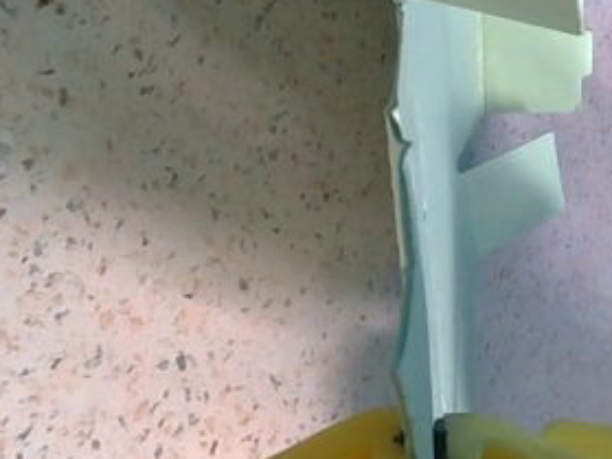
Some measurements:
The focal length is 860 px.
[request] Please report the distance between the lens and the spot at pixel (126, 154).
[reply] 0.192 m.
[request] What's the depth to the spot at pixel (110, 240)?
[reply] 0.192 m.
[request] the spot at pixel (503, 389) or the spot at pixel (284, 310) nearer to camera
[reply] The spot at pixel (284, 310).
